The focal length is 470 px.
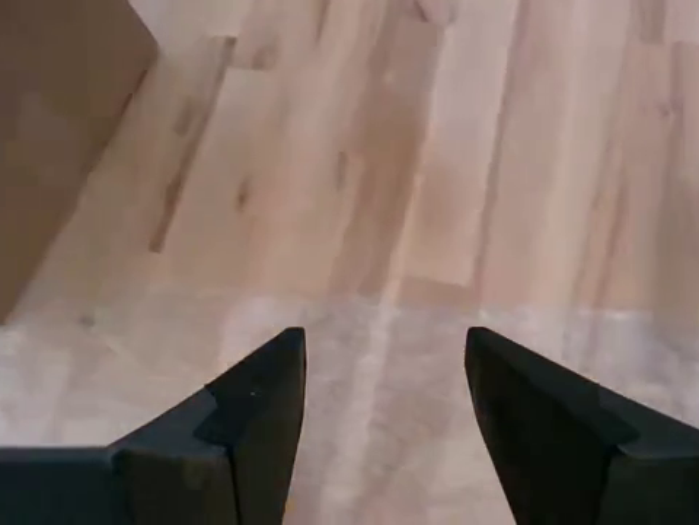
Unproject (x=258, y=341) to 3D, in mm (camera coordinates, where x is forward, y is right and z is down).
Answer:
(316, -61, 53)

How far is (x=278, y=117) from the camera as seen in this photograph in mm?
368

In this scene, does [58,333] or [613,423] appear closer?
[613,423]

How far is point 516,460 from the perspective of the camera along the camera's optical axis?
0.271ft

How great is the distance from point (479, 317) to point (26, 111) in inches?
13.05

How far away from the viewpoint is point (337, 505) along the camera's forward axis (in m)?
0.279

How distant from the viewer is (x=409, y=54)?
36.7cm

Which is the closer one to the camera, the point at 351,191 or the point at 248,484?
the point at 248,484

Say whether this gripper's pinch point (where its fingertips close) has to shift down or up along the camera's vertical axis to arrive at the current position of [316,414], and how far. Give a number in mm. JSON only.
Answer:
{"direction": "down", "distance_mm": 76}

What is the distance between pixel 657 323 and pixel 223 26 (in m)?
0.397

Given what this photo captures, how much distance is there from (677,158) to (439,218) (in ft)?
0.527

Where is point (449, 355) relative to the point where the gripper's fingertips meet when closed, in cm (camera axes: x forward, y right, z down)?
(18.6, 5.3, 3.8)

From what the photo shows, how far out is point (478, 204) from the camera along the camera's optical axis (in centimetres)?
32.2

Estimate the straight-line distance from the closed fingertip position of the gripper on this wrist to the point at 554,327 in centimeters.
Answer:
21.6

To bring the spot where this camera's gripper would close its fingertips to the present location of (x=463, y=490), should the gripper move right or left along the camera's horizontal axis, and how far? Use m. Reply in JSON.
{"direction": "right", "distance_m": 0.057}

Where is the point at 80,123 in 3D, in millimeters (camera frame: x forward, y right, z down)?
(359, -206, -107)

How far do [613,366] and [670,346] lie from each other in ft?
0.116

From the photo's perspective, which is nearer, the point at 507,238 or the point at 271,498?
the point at 271,498

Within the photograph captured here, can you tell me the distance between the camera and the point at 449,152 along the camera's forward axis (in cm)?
33.7

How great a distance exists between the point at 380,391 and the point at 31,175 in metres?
0.288

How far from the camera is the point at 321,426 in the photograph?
29.4 centimetres

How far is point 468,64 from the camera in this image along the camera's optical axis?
35.6 centimetres

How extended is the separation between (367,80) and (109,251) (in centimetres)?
23.6

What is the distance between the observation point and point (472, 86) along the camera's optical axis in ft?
1.149

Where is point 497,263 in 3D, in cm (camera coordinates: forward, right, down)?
(30.8, 9.6, 0.0)
